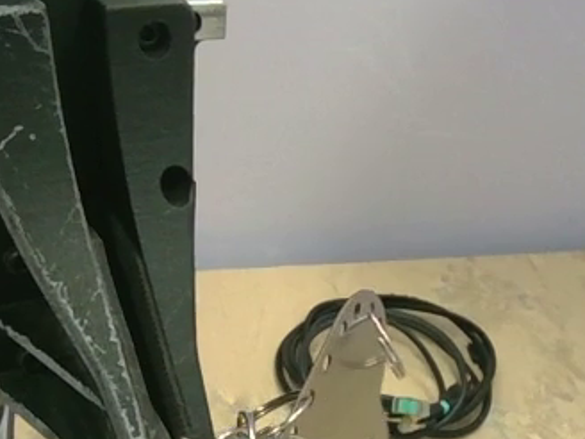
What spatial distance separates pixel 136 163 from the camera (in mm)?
171

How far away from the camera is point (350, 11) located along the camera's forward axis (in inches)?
26.51

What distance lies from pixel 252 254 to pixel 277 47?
0.206 m

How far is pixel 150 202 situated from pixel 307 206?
23.17 inches

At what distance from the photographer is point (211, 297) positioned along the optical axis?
0.695 m

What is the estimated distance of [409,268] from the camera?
0.771 metres

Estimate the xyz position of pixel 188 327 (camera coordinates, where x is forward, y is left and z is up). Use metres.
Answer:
(0.170, 0.023, -0.024)

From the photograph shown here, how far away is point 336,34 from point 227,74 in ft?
0.324

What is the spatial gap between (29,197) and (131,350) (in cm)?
3.9

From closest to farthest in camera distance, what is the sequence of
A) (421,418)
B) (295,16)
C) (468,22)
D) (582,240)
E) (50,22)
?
1. (50,22)
2. (421,418)
3. (295,16)
4. (468,22)
5. (582,240)

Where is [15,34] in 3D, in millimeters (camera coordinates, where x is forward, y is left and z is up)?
(159, 57, 37)

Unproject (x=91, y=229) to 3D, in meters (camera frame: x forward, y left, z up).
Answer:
(0.169, 0.044, -0.002)

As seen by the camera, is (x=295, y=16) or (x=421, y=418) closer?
(x=421, y=418)

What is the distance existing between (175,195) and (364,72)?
1.795ft

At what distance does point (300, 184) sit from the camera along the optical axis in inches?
29.32

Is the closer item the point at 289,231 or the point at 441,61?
the point at 441,61

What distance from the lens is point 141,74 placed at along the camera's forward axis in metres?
0.171

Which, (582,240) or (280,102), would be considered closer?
(280,102)

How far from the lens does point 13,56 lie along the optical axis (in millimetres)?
160

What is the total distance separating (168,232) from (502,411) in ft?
1.622

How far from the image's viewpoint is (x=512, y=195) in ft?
2.677

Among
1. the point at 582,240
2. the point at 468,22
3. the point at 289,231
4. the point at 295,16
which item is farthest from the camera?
the point at 582,240

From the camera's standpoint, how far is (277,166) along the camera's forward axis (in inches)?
28.74
